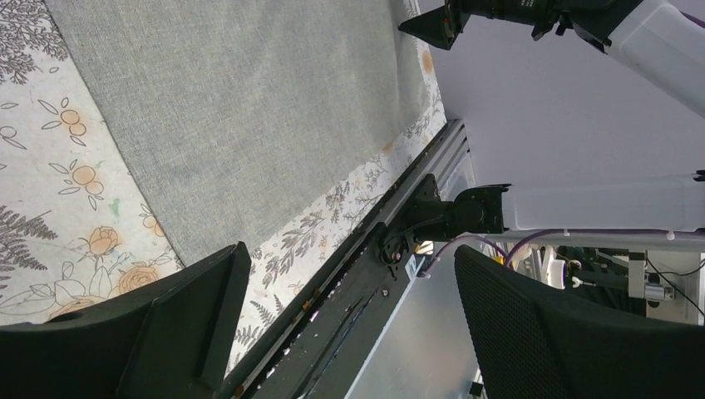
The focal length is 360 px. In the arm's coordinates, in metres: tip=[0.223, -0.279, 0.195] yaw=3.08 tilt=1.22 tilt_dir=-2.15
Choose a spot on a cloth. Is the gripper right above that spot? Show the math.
Cloth: at (255, 93)
Where the gripper would land: (149, 240)
Gap right in the image ≈ 0.087 m
Gap up in the image ≈ 0.137 m
Image right, in the arm's axes = (cos(yaw), sin(yaw)) = (cos(3.08), sin(3.08)) = (-0.998, 0.062)
Image up, in the arm's axes = (-sin(yaw), cos(yaw)) = (-0.062, -0.998)
Move = gap right * image right + gap up * image up = 0.087 * (-0.998, 0.062) + 0.137 * (-0.062, -0.998) = (-0.095, -0.131) m
New position = tip + move = (0.223, -0.279) + (-0.095, -0.131) = (0.128, -0.410) m
Length of the move = sqrt((-0.095)^2 + (-0.131)^2) = 0.162 m
Lined up (within 0.02 m)? 0.162 >= 0.02, so no
